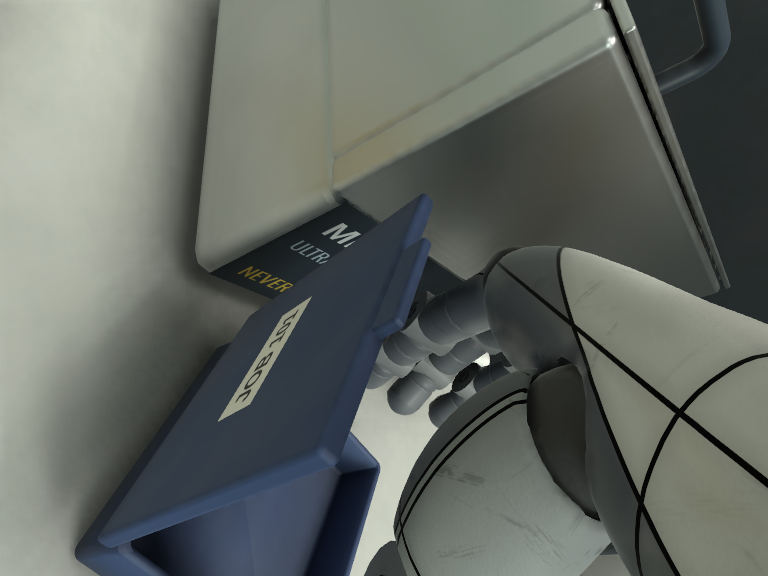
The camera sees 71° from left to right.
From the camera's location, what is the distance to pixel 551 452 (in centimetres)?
8.0

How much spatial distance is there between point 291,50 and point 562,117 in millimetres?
114

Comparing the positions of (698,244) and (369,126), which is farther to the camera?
(698,244)

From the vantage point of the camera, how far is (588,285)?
0.317ft

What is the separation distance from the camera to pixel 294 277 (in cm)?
21.0

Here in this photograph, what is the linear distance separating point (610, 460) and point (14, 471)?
15.0 cm

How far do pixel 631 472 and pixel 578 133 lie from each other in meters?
0.107

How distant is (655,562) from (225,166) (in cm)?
18.9

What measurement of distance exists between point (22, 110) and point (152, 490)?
5.29 inches

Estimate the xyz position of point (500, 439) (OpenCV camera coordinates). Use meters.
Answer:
(0.018, 0.024, 0.083)

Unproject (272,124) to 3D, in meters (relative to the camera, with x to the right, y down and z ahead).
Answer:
(-0.041, -0.060, 0.195)

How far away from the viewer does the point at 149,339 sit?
188mm

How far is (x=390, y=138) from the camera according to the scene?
15.4 centimetres

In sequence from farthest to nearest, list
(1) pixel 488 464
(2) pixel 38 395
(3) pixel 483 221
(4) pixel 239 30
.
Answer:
1. (4) pixel 239 30
2. (3) pixel 483 221
3. (2) pixel 38 395
4. (1) pixel 488 464

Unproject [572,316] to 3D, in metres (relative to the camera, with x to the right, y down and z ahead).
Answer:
(0.032, 0.005, 0.092)

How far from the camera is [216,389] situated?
0.500 ft

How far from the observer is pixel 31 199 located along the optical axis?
0.170 meters

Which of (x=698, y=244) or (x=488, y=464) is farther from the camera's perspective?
(x=698, y=244)

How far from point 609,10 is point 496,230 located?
0.074 m

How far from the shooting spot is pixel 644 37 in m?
0.416

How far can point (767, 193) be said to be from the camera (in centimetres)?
33.0

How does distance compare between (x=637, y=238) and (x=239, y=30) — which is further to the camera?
(x=239, y=30)

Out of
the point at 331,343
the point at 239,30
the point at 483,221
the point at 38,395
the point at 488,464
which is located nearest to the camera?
the point at 488,464
